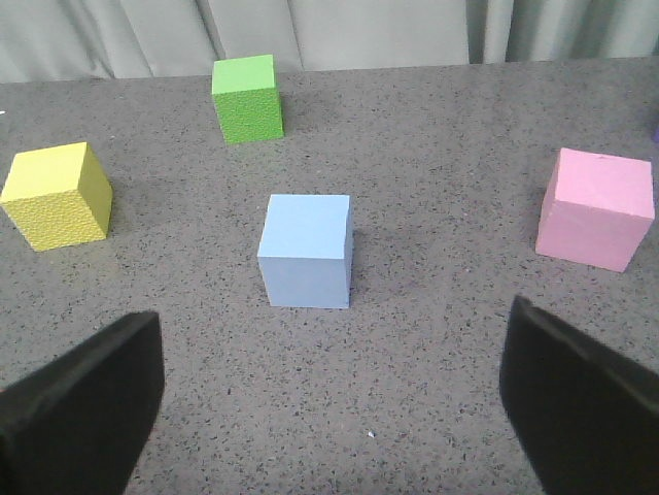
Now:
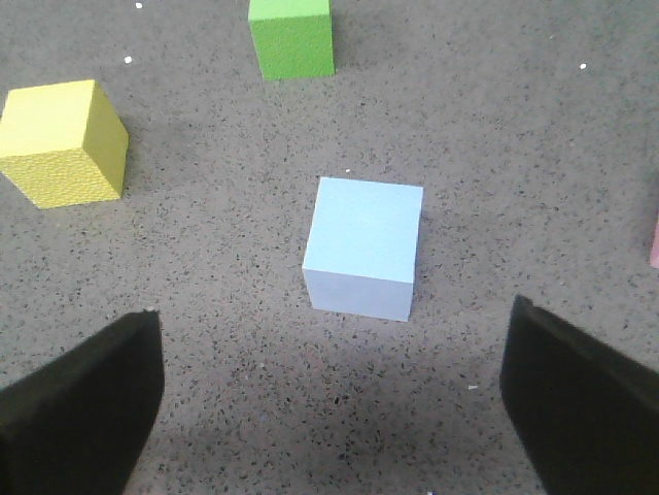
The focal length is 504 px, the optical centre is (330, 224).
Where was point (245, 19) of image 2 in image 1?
[210, 100]
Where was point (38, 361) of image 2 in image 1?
[33, 367]
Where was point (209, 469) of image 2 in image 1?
[184, 435]
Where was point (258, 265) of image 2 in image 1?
[224, 278]
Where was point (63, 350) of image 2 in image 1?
[56, 356]
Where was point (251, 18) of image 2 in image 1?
[213, 93]
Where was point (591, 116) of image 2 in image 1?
[485, 153]
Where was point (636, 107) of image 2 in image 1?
[519, 145]
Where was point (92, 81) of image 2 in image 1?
[84, 143]
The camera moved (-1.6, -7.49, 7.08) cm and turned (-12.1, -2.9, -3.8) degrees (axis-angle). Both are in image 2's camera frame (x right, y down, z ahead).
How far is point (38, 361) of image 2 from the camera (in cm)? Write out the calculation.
In image 1: (33, 367)
Lens distortion: small
Corrected for the turn = (33, 367) rotated by (12.1, 2.9, 3.8) degrees = (70, 237)
Shift in y = 237 - 361 = -124 px
Pixels from centre = 237 - 224 = 13 px
Depth = (focal length × move down - pixels from centre × move ahead) / shift = (504 × (-7.49) - 13 × 7.08) / (-124) = (-3774.96 - 92.04) / (-124) = -3867 / (-124) = 31.2 cm
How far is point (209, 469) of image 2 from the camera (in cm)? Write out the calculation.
In image 1: (184, 435)
Lens distortion: small
Corrected for the turn = (184, 435) rotated by (12.1, 2.9, 3.8) degrees = (210, 308)
Shift in y = 308 - 469 = -161 px
Pixels from centre = 308 - 224 = 84 px
Depth = (focal length × move down - pixels from centre × move ahead) / shift = (504 × (-7.49) - 84 × 7.08) / (-161) = (-3774.96 - 594.72) / (-161) = -4369.68 / (-161) = 27.1 cm
